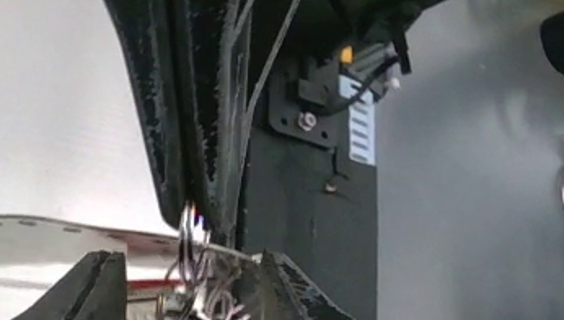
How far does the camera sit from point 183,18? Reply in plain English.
The depth is 12.6 cm.
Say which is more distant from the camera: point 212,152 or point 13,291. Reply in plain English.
Point 13,291, it's more distant.
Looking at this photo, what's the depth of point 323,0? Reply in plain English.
Roughly 53.8 cm from the viewpoint.
